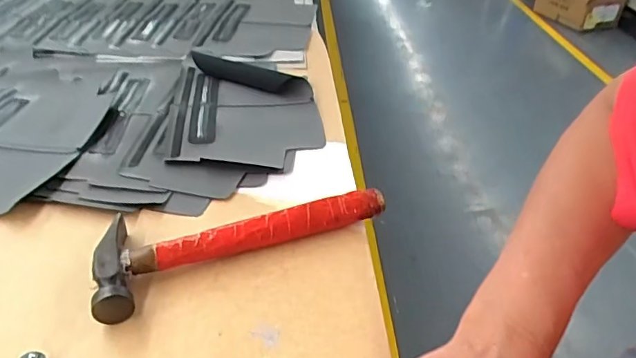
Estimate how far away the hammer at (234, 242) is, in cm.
43.6
